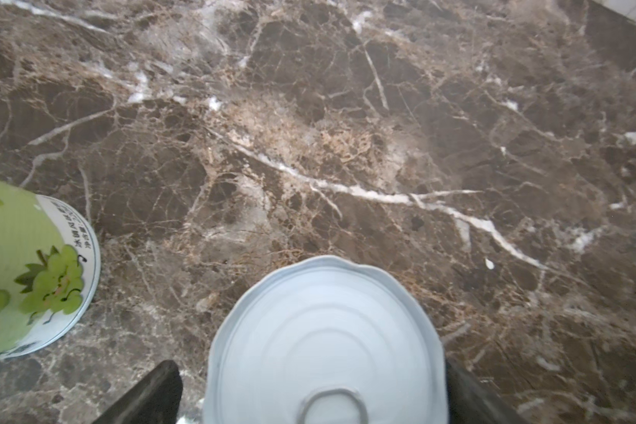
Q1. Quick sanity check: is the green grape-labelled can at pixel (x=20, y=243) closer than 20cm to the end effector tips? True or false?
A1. True.

